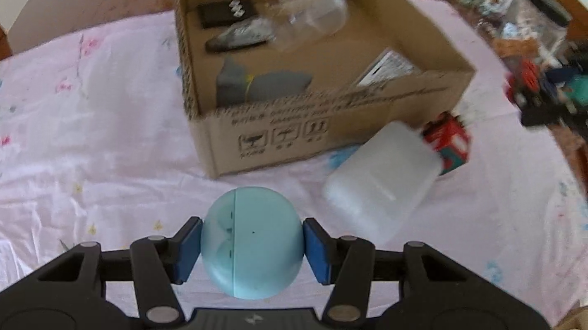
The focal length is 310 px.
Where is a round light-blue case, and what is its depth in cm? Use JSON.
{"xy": [252, 240], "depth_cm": 13.0}
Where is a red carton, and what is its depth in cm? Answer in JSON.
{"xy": [447, 142], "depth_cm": 20.4}
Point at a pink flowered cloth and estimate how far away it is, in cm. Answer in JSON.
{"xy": [70, 162], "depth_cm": 24.3}
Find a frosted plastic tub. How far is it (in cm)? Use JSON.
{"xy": [376, 179], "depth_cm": 20.0}
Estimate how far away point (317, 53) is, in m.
0.31
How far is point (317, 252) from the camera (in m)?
0.12
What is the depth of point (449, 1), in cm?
45.4
